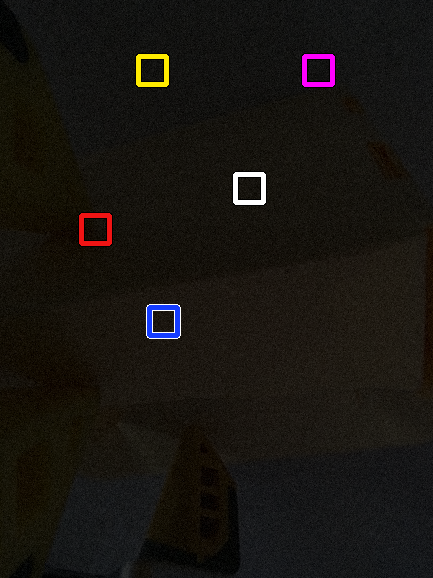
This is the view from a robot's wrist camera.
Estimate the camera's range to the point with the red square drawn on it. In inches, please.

The depth is 3.7 in.

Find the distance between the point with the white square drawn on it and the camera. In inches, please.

Its depth is about 3.6 in.

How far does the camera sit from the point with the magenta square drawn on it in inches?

Its depth is about 5.4 in.

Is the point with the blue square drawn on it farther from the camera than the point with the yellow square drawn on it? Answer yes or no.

No.

